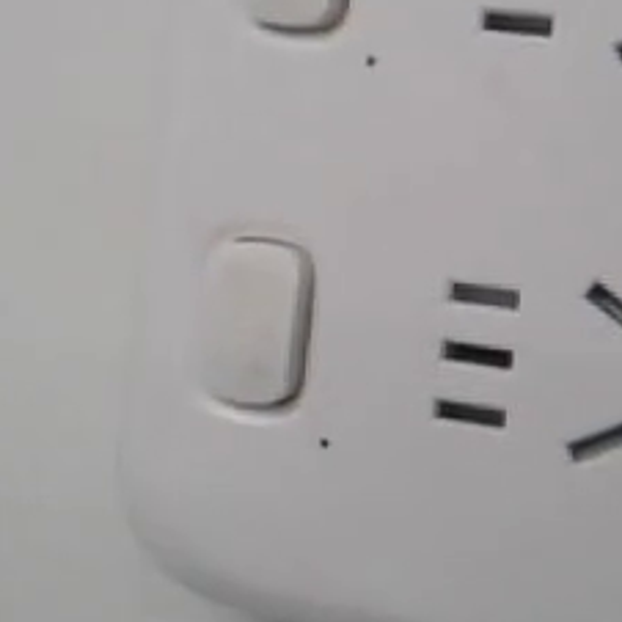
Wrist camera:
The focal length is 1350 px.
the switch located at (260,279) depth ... 5.6 in
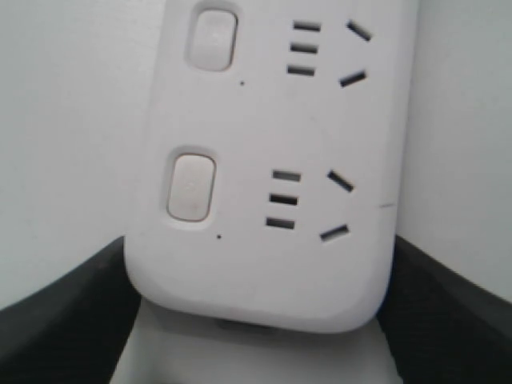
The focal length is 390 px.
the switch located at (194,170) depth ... 3.9 in
